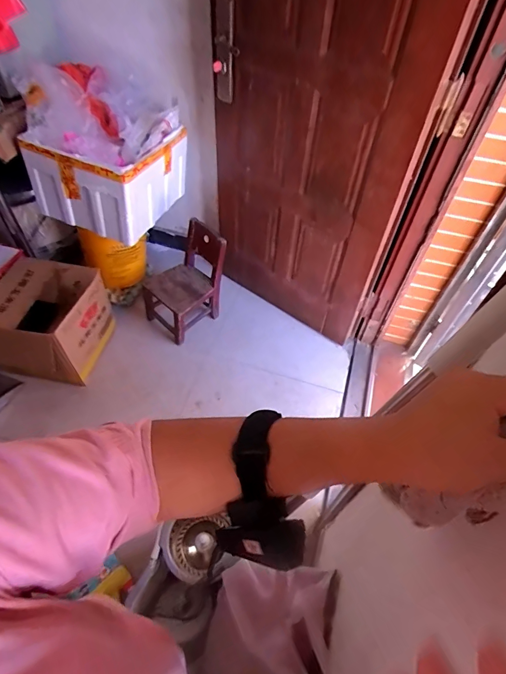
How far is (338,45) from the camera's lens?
1.011 meters

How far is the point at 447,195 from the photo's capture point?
1.131 meters

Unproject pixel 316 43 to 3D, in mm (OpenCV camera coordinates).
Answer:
(170, -785, 1024)

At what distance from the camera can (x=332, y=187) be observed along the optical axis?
1.258 metres

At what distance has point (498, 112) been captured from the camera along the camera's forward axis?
3.144 feet

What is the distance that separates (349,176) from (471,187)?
35.1 cm

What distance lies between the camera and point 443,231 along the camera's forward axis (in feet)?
4.083

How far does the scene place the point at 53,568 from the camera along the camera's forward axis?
0.224m

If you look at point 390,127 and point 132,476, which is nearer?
point 132,476

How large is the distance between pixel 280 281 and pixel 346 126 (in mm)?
696

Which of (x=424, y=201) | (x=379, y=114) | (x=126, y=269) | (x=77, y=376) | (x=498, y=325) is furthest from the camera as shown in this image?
(x=126, y=269)

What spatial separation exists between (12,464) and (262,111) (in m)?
1.314

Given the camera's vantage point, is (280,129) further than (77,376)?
No

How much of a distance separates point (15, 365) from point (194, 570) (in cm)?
94.3

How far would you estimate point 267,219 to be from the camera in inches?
59.55

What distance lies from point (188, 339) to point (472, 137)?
4.129ft

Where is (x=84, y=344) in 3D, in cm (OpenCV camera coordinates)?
(-62.6, 2.8, 142.4)

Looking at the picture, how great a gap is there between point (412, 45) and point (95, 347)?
1372mm

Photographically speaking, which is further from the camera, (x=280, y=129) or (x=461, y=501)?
(x=280, y=129)

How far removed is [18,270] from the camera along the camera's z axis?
1368 mm

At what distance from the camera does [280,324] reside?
176.0cm

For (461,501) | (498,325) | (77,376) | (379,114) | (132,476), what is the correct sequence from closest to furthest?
(461,501), (132,476), (498,325), (379,114), (77,376)

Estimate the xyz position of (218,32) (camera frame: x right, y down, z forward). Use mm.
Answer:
(-107, -929, 1173)
